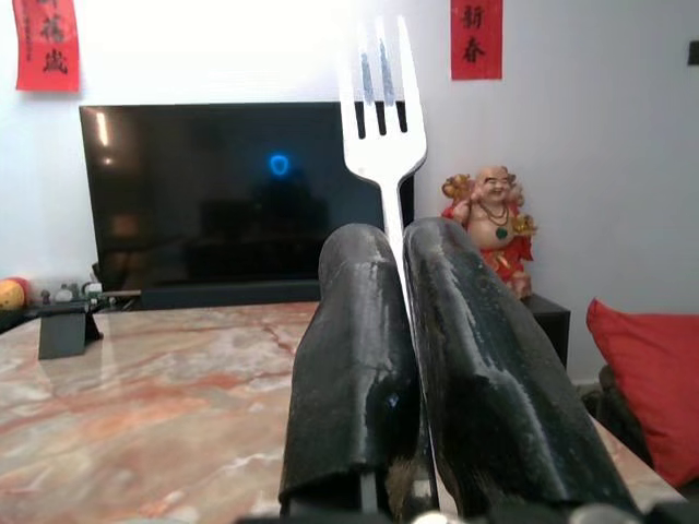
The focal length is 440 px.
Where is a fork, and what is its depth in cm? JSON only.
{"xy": [382, 158], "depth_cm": 11.7}
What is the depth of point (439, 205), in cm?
167.2
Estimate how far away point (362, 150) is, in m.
0.118
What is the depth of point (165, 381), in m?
0.576
